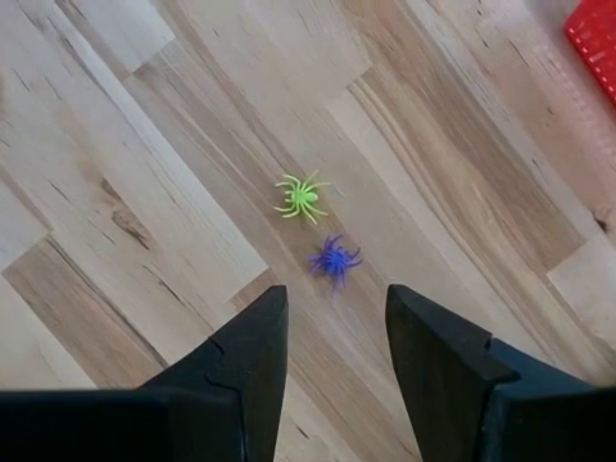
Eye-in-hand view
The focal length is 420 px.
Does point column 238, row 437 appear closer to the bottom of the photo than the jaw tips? Yes.
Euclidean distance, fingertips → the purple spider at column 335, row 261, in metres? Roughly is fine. 0.15m.
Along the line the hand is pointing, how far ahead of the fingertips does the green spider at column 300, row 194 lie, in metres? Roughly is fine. 0.15m.
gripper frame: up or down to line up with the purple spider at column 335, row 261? Down.
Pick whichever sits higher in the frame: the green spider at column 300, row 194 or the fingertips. The green spider at column 300, row 194.
